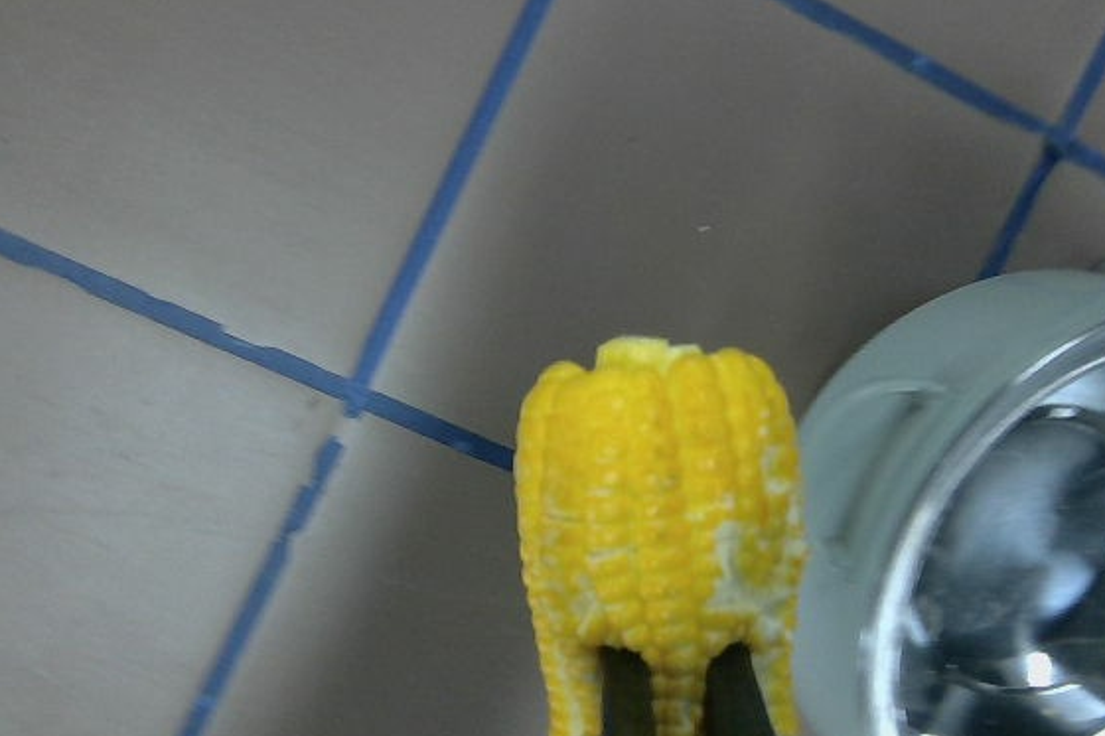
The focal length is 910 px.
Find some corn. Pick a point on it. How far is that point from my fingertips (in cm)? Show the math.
Where the fingertips would meet: pixel (671, 701), depth ≈ 16.0 cm
Corn: pixel (660, 500), depth ≈ 15.5 cm
Ahead = object depth - fingertip depth = 15.5 - 16.0 = -0.5 cm
Right of the fingertips ≈ -0.2 cm
Down from the fingertips ≈ -3.6 cm
Distance = √(ahead² + right² + down²) = √((-0.5)² + (-0.2)² + (-3.6)²) = 3.6 cm
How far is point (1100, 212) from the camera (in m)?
0.450
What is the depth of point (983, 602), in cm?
40.4
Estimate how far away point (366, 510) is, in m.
0.418
